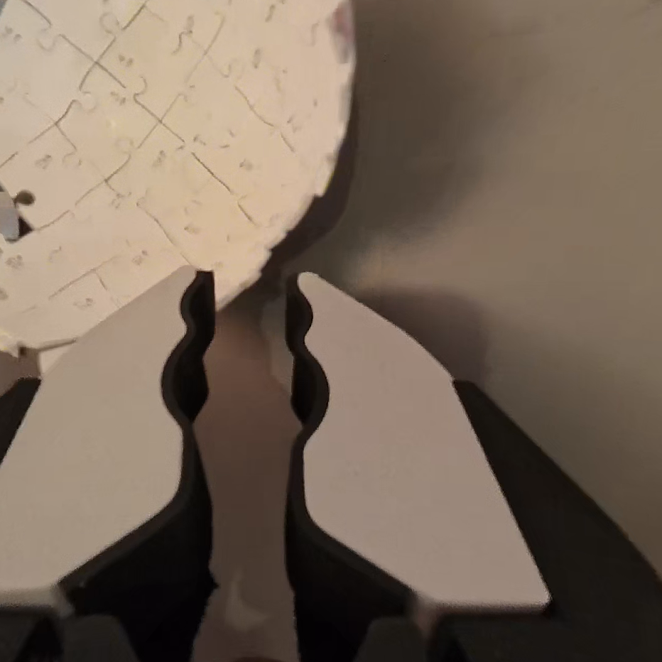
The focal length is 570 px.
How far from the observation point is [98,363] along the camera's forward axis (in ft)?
0.301

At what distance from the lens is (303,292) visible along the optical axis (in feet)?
0.381

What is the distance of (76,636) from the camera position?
5.5cm

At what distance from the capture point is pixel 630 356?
0.454ft

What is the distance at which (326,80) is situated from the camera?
0.426 feet

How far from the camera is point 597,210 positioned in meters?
0.142

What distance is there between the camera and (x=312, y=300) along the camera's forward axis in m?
0.114

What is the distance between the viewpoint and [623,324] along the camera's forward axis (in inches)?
5.48
